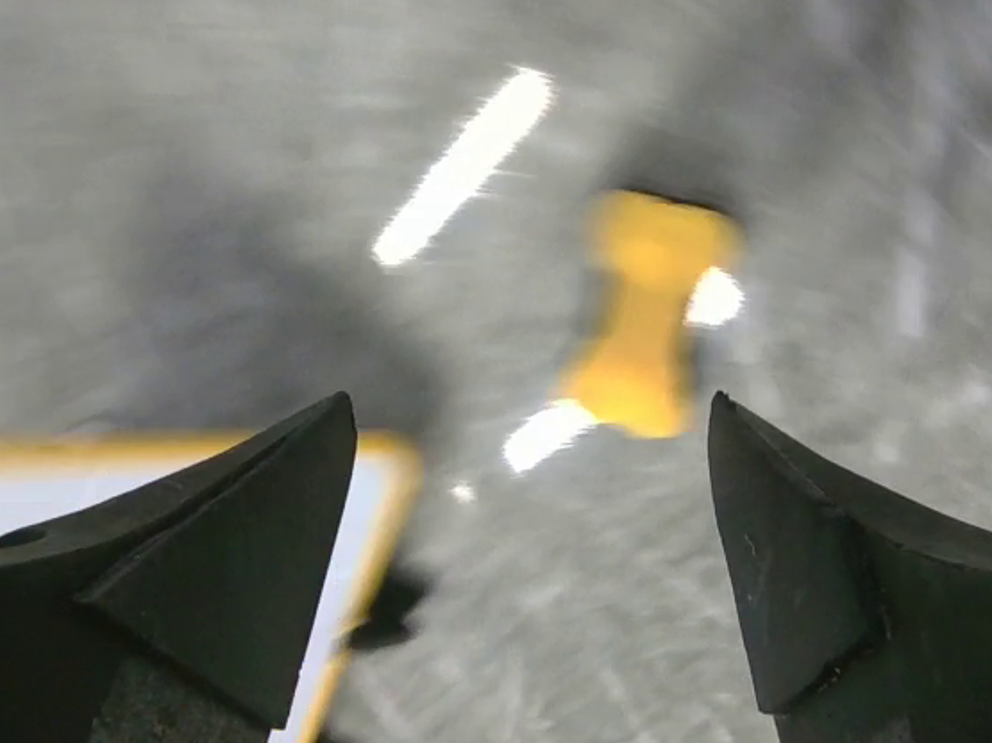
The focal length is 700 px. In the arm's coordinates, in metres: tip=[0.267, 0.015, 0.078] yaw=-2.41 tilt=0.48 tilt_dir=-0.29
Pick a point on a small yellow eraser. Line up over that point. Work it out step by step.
Small yellow eraser: pixel (655, 243)
Where the gripper would land: (603, 278)
Error right in the picture ≈ 0.017 m
Error up in the picture ≈ 0.019 m
Picture right, in the arm's axes = (cos(yaw), sin(yaw)) = (cos(-2.41), sin(-2.41)) = (-0.744, -0.668)
Picture up, in the arm's axes = (-sin(yaw), cos(yaw)) = (0.668, -0.744)
Move = error right × picture right + error up × picture up = 0.017 × (-0.744, -0.668) + 0.019 × (0.668, -0.744) = (0.000, -0.025) m
New position = tip + move = (0.267, 0.015) + (0.000, -0.025) = (0.267, -0.010) m
Distance to move = √(0.000² + (-0.025)²) = 0.025 m
Lined up before moving (within 0.02 m)? 0.025 ≥ 0.02, so no
